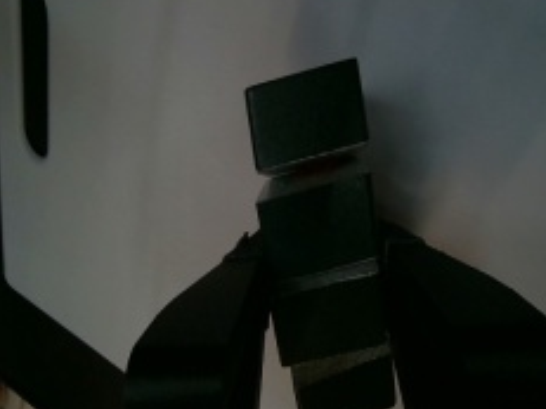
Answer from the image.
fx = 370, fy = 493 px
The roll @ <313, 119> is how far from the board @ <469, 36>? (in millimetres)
80 mm
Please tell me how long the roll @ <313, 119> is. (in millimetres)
34 mm
